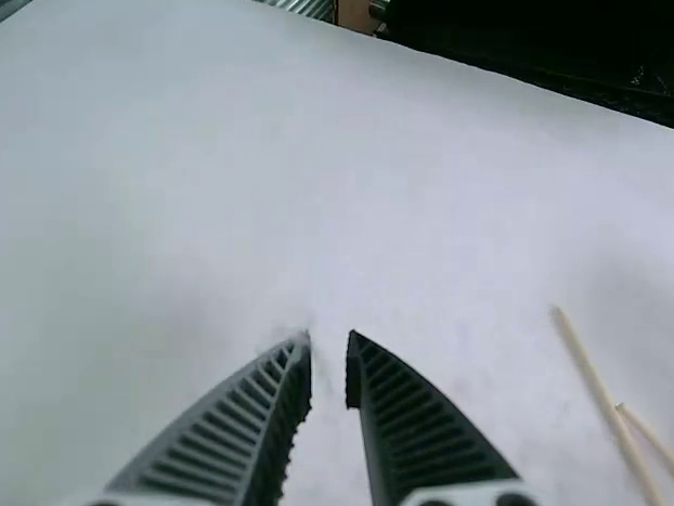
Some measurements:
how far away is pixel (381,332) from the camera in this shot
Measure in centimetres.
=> The camera's distance to pixel (381,332) comes out to 25.9 centimetres.
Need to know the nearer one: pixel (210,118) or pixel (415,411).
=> Comparing how far pixel (210,118) and pixel (415,411) are from the camera, the nearer is pixel (415,411).
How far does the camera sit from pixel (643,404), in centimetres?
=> The depth at pixel (643,404) is 25.3 centimetres.
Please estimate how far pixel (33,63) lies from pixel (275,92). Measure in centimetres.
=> The vector from pixel (33,63) to pixel (275,92) has a length of 17.2 centimetres.
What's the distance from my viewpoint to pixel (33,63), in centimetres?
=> The image puts pixel (33,63) at a depth of 34.3 centimetres.
